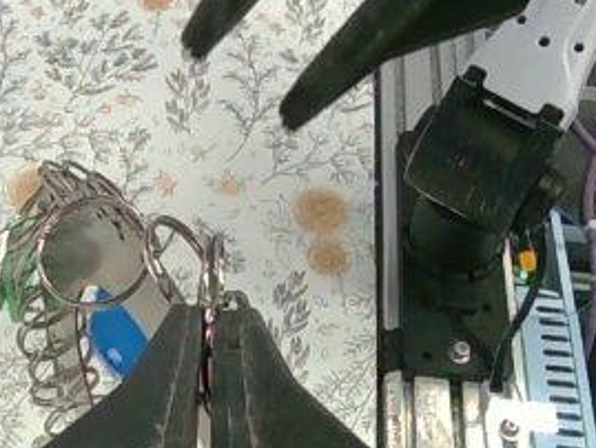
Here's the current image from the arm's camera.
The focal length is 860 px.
which nearer the surface at (304, 100) vs the surface at (162, 129) - The surface at (304, 100).
foreground pick, the surface at (450, 296) vs the surface at (506, 56) - The surface at (506, 56).
Distance (the surface at (506, 56), the surface at (304, 100)) - 37.6 centimeters.
proximity winner the surface at (127, 41) vs the surface at (271, 418) - The surface at (271, 418).
estimated depth of the surface at (211, 140) - 65.1 centimeters.
est. distance the surface at (162, 129) to the surface at (450, 296) - 24.7 centimeters.
